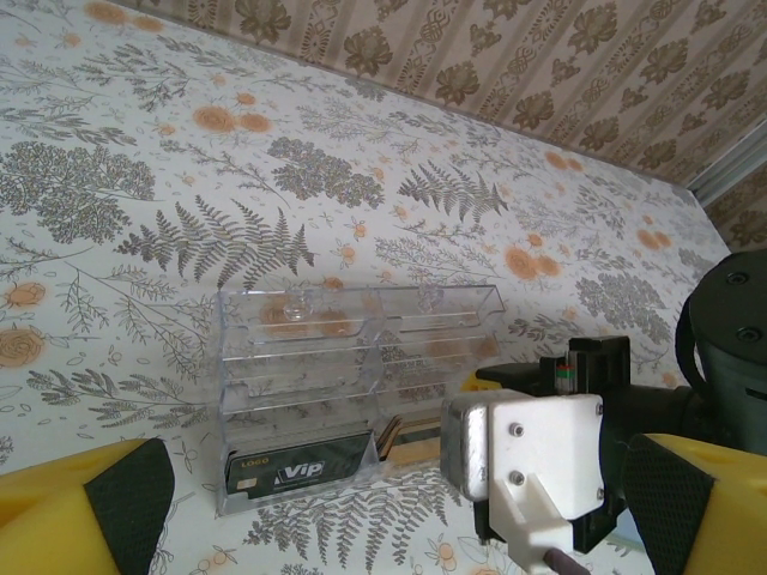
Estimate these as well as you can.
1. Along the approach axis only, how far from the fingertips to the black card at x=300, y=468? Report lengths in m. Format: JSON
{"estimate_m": 0.139}
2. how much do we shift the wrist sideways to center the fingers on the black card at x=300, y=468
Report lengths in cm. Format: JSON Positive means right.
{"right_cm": -5.6}
